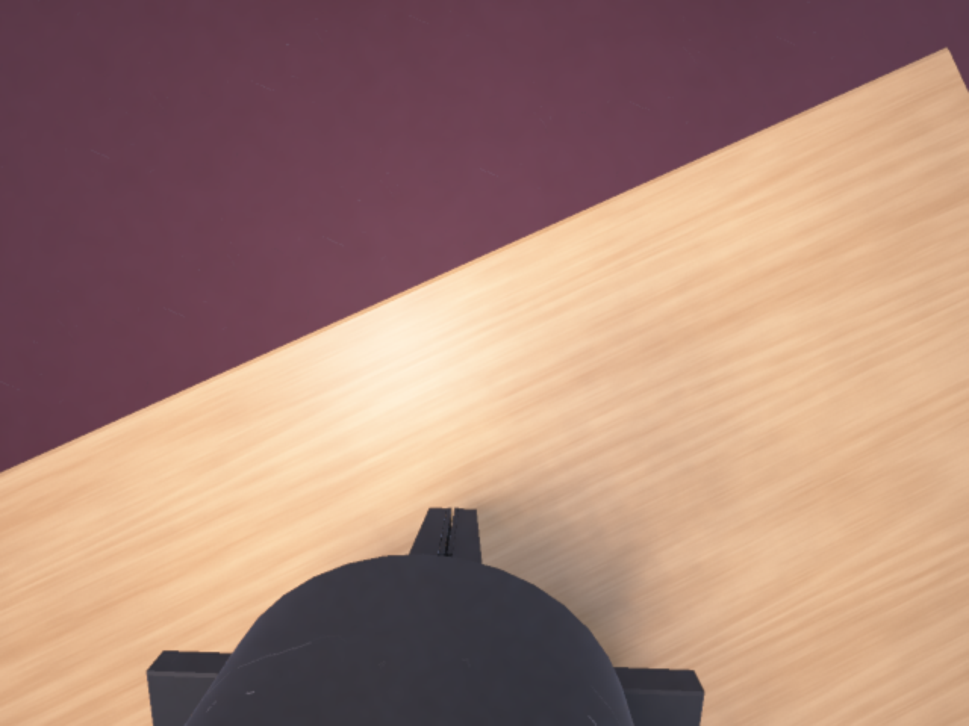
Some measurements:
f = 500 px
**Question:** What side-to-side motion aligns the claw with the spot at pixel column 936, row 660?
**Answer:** right 0.199m

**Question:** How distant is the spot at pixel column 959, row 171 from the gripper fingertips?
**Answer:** 0.258m

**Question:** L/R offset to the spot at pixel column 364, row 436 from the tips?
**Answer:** left 0.039m

